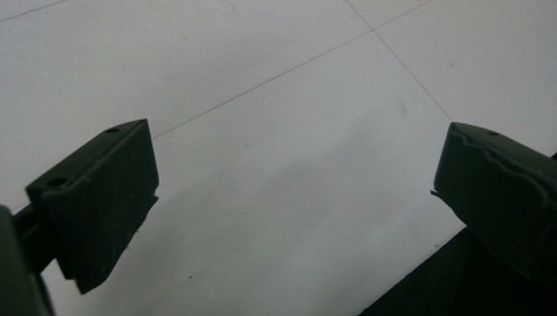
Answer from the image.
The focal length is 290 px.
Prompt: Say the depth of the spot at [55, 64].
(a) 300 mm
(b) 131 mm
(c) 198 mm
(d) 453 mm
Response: b

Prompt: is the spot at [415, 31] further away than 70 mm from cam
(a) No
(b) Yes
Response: b

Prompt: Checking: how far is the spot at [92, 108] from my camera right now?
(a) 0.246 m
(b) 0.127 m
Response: b

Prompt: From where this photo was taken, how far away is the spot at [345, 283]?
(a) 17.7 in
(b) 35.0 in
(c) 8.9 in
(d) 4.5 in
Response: d

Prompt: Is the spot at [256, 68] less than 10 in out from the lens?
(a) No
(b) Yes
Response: b

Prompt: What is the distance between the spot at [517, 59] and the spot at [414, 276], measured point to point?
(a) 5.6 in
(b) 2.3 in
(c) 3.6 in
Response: a

